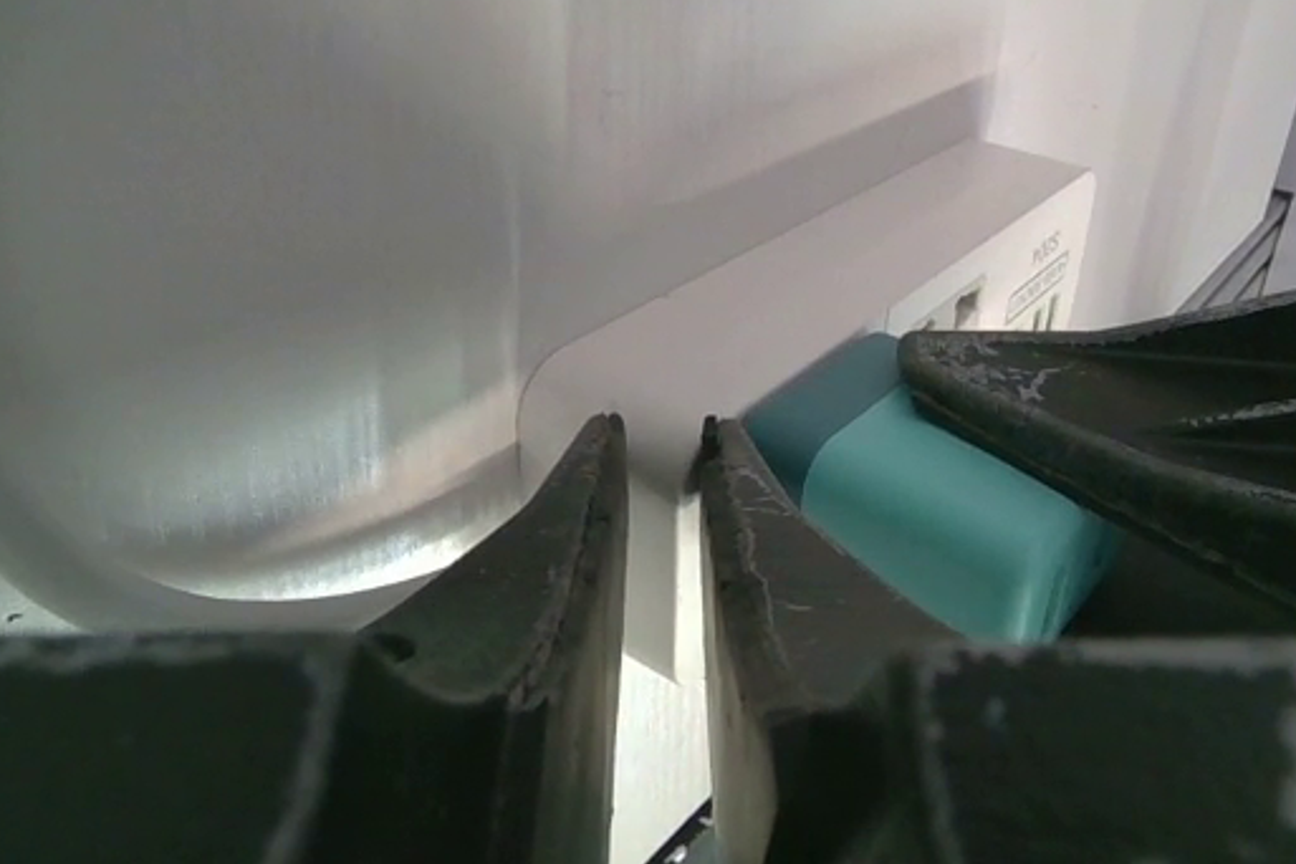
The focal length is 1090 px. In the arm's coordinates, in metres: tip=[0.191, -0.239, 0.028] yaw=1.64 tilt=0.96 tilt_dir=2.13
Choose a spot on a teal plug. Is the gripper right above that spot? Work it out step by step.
Teal plug: at (984, 544)
Where the gripper would land: (565, 392)
Gap right in the picture ~ 0.008 m
Gap up in the picture ~ -0.002 m
Picture right, in the arm's axes = (cos(yaw), sin(yaw)) = (cos(1.64), sin(1.64)) = (-0.069, 0.998)
Picture up, in the arm's axes = (-sin(yaw), cos(yaw)) = (-0.998, -0.069)
Move = gap right * picture right + gap up * picture up = 0.008 * (-0.069, 0.998) + (-0.002) * (-0.998, -0.069) = (0.001, 0.008) m
Goal = tip + move = (0.191, -0.239) + (0.001, 0.008) = (0.192, -0.231) m
Distance to move = sqrt(0.001**2 + 0.008**2) = 0.008 m
Lined up (within 0.02 m)? 0.008 < 0.02, so yes
